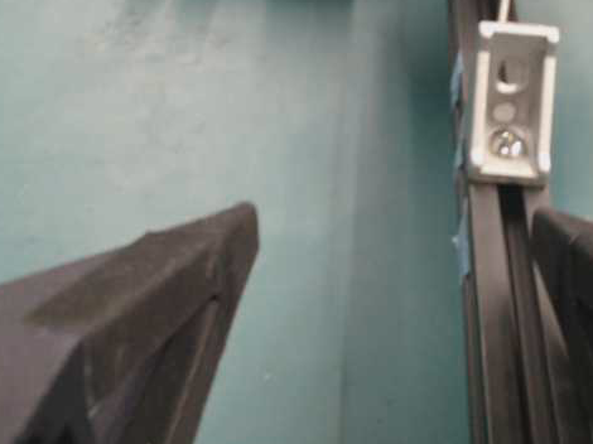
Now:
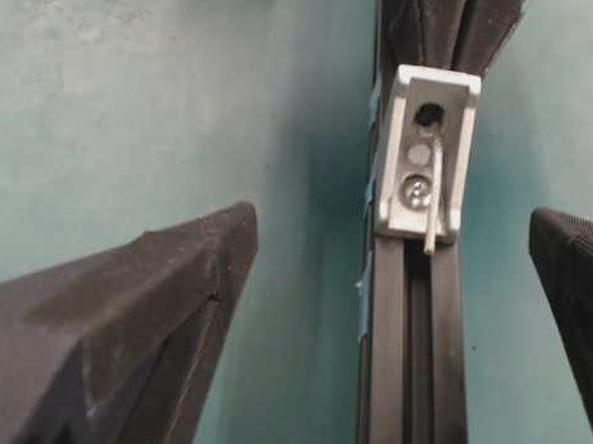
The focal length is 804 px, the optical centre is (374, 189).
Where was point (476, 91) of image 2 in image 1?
[554, 40]
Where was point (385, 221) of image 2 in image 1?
[478, 167]
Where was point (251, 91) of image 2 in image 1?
[337, 96]
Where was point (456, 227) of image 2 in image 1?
[546, 169]
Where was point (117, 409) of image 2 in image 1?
on the gripper
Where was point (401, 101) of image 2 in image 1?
[485, 54]
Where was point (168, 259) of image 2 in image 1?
on the gripper
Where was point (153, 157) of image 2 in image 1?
[251, 154]
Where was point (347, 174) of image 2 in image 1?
[433, 161]
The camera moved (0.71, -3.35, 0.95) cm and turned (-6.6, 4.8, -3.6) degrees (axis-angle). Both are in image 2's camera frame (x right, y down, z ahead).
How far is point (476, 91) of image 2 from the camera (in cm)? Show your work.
Same point in image 1: (554, 40)
Lens distortion: small
Corrected for the turn = (554, 40) rotated by (6.6, -4.8, 3.6) degrees = (500, -45)
Parallax in y = -45 - 91 = -136 px
Pixels from centre = -45 - 189 = -234 px
Depth = (focal length * move down - pixels from centre * move ahead) / parallax = (804 * (-3.35) - (-234) * 0.95) / (-136) = (-2693.4 - (-222.3)) / (-136) = -2471.1 / (-136) = 18.2 cm
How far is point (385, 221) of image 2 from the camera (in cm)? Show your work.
Same point in image 1: (478, 167)
Lens distortion: small
Corrected for the turn = (478, 167) rotated by (6.6, -4.8, 3.6) degrees = (415, 79)
Parallax in y = 79 - 221 = -142 px
Pixels from centre = 79 - 189 = -110 px
Depth = (focal length * move down - pixels from centre * move ahead) / parallax = (804 * (-3.35) - (-110) * 0.95) / (-142) = (-2693.4 - (-104.5)) / (-142) = -2588.9 / (-142) = 18.2 cm
